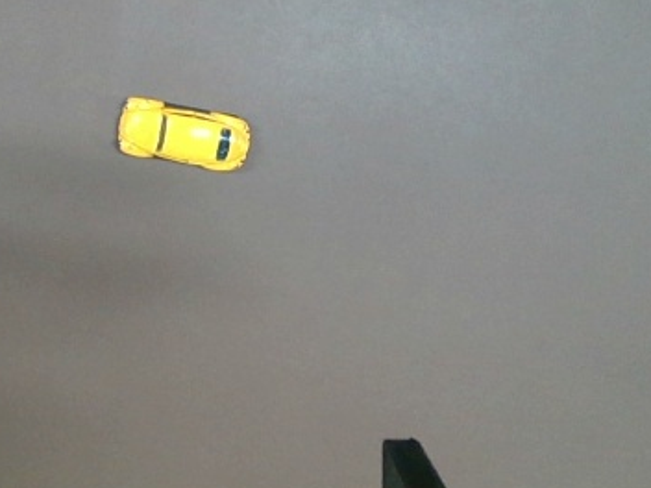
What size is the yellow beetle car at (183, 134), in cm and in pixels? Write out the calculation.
Actual span ≈ 10.6 cm
Endpoints: (118, 123), (248, 146)
Apparent span = sqrt((248 - 118)^2 + (146 - 123)^2) = 132 px
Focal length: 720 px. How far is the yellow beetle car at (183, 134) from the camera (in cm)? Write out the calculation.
Depth = focal length * actual span / apparent span = 720 * 10.6 / 132 = 57.8 cm
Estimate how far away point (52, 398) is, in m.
0.629
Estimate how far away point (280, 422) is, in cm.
63.0
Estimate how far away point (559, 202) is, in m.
0.597
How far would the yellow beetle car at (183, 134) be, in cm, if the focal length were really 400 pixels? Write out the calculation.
Depth = focal length * actual span / apparent span = 400 * 10.6 / 132 = 32.1 cm
